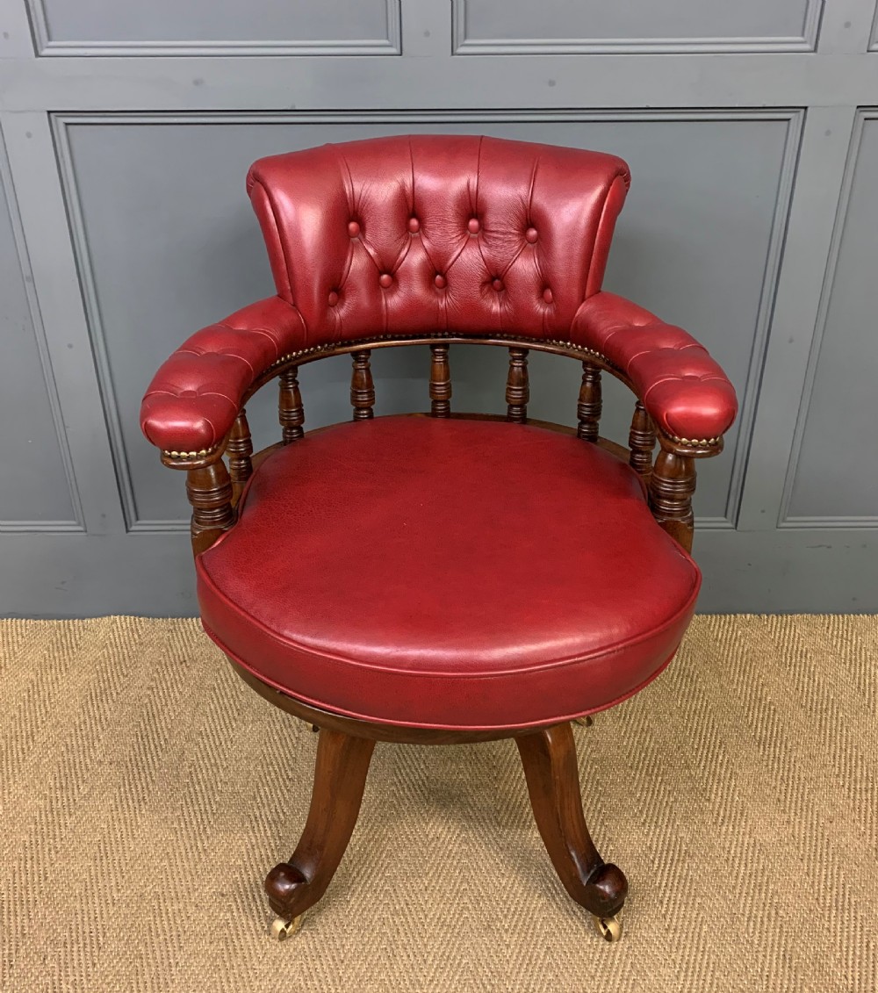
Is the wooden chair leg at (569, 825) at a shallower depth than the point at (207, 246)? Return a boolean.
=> True
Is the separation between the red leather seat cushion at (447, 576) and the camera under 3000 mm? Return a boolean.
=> True
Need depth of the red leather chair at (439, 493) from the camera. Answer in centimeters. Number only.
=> 131.9
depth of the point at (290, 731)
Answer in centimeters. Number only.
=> 163.0
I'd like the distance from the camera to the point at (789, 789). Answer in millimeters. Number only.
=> 1536
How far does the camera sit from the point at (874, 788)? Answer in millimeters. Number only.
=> 1536
